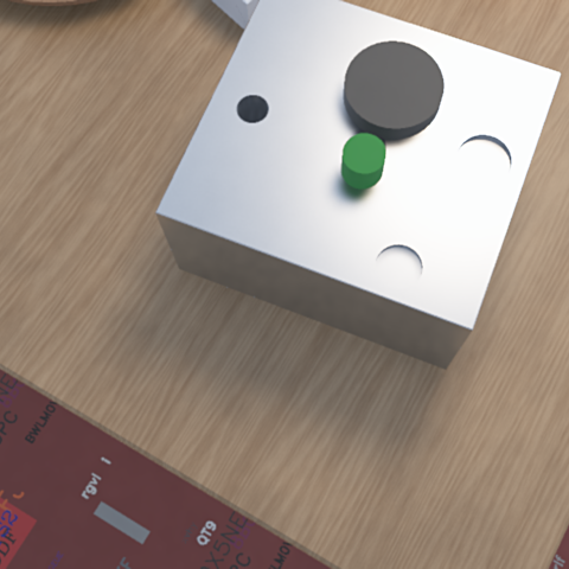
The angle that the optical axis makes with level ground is 71 degrees.
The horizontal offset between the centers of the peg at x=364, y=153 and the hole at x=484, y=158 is 6cm.
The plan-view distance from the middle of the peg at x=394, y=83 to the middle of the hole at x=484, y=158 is 6cm.
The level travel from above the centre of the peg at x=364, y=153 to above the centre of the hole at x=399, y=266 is 5cm.
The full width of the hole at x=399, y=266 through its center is 2cm.
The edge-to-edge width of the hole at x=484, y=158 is 3cm.
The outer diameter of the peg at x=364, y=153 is 2cm.
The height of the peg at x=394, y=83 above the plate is 1cm.
